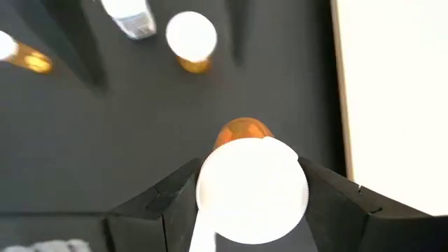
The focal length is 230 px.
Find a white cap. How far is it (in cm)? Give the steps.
Position in the image: (192, 35)
Edges: (169, 21), (213, 50)
Size in the image = √((213 - 169)² + (50 - 21)²) = 53 px
Physical size ≈ 4.9 cm
Depth = focal length · physical size / size in the image = 230 · 4.9 / 53 = 21.3 cm
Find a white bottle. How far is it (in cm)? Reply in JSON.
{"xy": [129, 11], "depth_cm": 22.1}
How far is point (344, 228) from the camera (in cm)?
6.8
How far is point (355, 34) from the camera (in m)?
0.255
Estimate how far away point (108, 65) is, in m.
0.276
